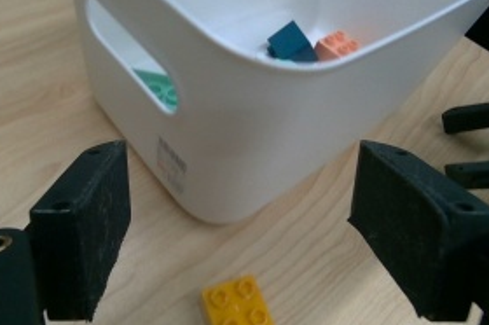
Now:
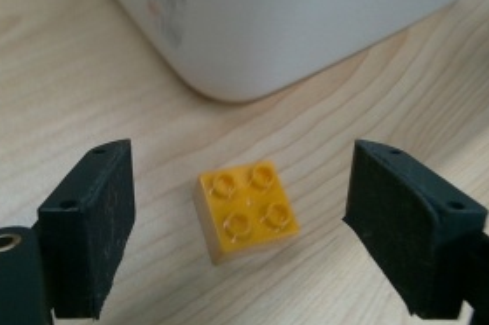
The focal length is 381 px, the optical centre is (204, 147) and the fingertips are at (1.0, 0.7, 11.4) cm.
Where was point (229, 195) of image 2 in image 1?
[223, 306]
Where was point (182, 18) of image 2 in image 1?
[183, 180]
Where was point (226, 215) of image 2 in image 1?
[222, 322]
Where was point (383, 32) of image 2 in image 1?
[337, 148]
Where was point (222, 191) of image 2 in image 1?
[218, 303]
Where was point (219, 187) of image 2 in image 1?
[215, 301]
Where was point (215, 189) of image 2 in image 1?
[213, 302]
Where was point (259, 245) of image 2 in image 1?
out of view
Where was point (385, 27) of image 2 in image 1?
[339, 144]
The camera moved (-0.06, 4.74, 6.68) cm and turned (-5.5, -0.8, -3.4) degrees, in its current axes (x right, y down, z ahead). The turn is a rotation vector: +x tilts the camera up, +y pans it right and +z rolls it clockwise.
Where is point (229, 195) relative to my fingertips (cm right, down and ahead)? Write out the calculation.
Match in image 1: (223, 306)
Lens distortion: small
Without the rotation = (223, 306) rotated by (5.5, 0.8, 3.4) degrees = (220, 266)
Disparity in y = 266 - 195 = 71 px
Pixels from centre = 266 - 147 = 119 px
Depth = (focal length · move down - pixels from centre · move ahead) / disparity = (381 · 4.74 - 119 · 6.68) / 71 = (1805.94 - 794.92) / 71 = 1011.02 / 71 = 14.2 cm
Right of the camera = (x - centre x) · depth / focal length = (229 - 204) · 14.2 / 381 = 0.9 cm
Down from the camera = (y - centre y) · depth / focal length = (195 - 147) · 14.2 / 381 = 1.8 cm
From the fingertips = (right, down, depth) - fingertips = (0.9, 1.8, 14.2) - (1.0, 0.7, 11.4) = (-0.1, 1.1, 2.8) cm
Between the fingers? no
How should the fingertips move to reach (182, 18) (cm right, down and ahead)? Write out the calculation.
Match in image 1: (183, 180)
Lens distortion: small
Without the rotation = (183, 180) rotated by (5.5, 0.8, 3.4) degrees = (188, 142)
Disparity in y = 142 - 18 = 124 px
Pixels from centre = 142 - 147 = -5 px
Depth = (focal length · move down - pixels from centre · move ahead) / disparity = (381 · 4.74 - (-5) · 6.68) / 124 = (1805.94 - (-33.4)) / 124 = 1839.34 / 124 = 14.8 cm
Right of the camera = (x - centre x) · depth / focal length = (182 - 204) · 14.8 / 381 = -0.9 cm
Down from the camera = (y - centre y) · depth / focal length = (18 - 147) · 14.8 / 381 = -5.0 cm
From the fingertips = (right, down, depth) - fingertips = (-0.9, -5.0, 14.8) - (1.0, 0.7, 11.4) = (-1.9, -5.7, 3.4) cm
Between the fingers? no
